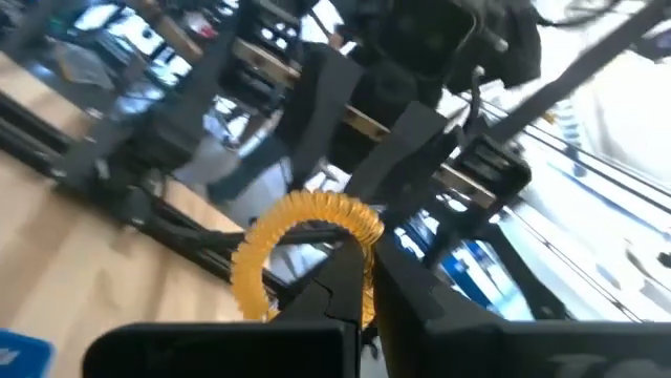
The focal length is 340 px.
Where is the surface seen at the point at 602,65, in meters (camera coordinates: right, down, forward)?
(0.420, -0.201, 0.533)

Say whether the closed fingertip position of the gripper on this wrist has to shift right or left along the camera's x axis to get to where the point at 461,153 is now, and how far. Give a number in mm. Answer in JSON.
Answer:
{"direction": "right", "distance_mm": 62}

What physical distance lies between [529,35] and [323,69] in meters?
0.157

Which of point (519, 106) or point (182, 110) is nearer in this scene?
point (182, 110)

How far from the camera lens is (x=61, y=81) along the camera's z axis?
1.767 m

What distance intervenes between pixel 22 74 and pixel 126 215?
27.3 cm

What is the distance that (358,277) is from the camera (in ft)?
0.250

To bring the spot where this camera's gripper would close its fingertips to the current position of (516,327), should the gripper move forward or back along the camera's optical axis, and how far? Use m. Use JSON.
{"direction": "back", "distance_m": 0.074}

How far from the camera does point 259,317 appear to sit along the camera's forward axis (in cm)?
11.1

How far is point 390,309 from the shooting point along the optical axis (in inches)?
3.05

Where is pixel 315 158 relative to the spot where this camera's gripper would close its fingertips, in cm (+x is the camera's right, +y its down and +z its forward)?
(-2.0, -3.4, 4.4)

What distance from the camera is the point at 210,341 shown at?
3.5 cm

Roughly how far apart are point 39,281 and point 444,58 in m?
0.418

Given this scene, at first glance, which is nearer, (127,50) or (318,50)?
(318,50)

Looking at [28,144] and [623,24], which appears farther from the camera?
[623,24]

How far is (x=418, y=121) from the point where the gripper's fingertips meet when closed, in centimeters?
9.1

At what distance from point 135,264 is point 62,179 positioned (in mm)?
138

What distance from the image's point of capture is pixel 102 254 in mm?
414

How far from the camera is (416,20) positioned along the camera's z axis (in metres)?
0.182

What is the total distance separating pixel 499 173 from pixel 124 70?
2439 mm

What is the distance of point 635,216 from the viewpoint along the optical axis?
3175 millimetres

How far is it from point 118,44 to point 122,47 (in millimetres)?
23

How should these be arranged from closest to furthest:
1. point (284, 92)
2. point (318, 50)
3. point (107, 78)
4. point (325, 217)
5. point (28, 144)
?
point (325, 217), point (318, 50), point (284, 92), point (28, 144), point (107, 78)

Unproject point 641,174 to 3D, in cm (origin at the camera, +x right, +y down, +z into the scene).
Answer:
(273.5, -15.7, 302.5)

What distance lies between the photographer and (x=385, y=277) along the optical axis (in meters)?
0.080

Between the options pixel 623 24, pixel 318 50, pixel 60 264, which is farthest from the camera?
pixel 623 24

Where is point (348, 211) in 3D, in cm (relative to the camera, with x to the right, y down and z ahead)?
(0.3, 0.6, 10.4)
